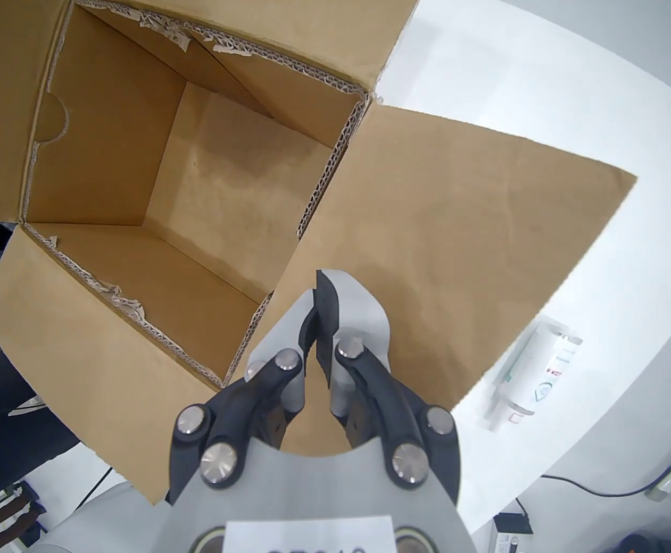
point (342, 322) z distance from camera (inches) = 3.5
camera range to the bottle near (531, 373) (inches) = 10.4
point (594, 150) range from camera (inches) = 9.4
Distance (point (417, 35), the bottle near (531, 373)) (inches) = 14.9
point (226, 275) camera range (inches) = 14.4
